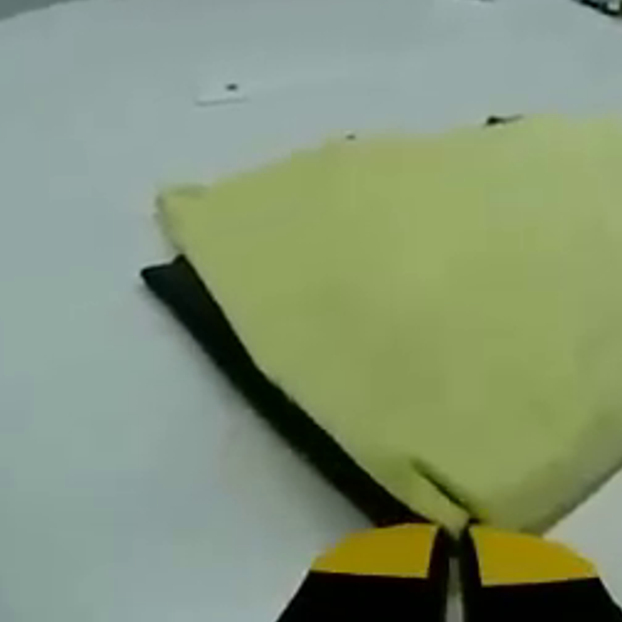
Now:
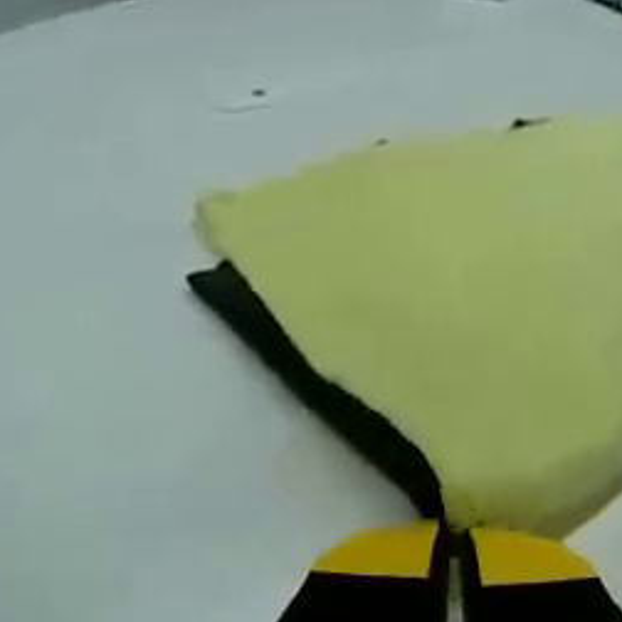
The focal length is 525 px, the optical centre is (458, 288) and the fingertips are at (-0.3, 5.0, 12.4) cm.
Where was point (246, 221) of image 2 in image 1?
[209, 215]
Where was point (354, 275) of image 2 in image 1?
[309, 272]
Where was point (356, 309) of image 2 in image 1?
[313, 303]
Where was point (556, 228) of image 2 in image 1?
[524, 227]
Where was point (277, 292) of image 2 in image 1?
[229, 289]
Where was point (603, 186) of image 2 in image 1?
[576, 185]
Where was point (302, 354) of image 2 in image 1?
[249, 353]
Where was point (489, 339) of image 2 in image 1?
[445, 340]
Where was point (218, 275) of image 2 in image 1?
[172, 269]
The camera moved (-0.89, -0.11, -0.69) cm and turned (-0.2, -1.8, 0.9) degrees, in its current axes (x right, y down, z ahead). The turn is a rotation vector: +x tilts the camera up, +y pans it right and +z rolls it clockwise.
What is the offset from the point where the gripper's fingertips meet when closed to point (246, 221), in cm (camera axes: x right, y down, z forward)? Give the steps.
Match in image 1: (209, 215)
Lens distortion: too large to triangulate
Depth ~ 22.0 cm
Right of the camera ~ -9.5 cm
Down from the camera ~ -3.0 cm
From the fingertips = (right, down, depth) - fingertips = (-9.5, -3.0, 22.0) - (-0.3, 5.0, 12.4) = (-9.2, -8.0, 9.6) cm
If I closed now, would that point be between the fingertips? no
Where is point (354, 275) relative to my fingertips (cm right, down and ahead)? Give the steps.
Match in image 1: (309, 272)
Lens distortion: too large to triangulate
Depth ~ 20.3 cm
Right of the camera = (x - centre x) * depth / focal length = (354 - 458) * 20.3 / 525 = -4.0 cm
Down from the camera = (y - centre y) * depth / focal length = (275 - 288) * 20.3 / 525 = -0.5 cm
From the fingertips = (right, down, depth) - fingertips = (-4.0, -0.5, 20.3) - (-0.3, 5.0, 12.4) = (-3.7, -5.5, 7.9) cm
If I closed now, would that point be between the fingertips? no
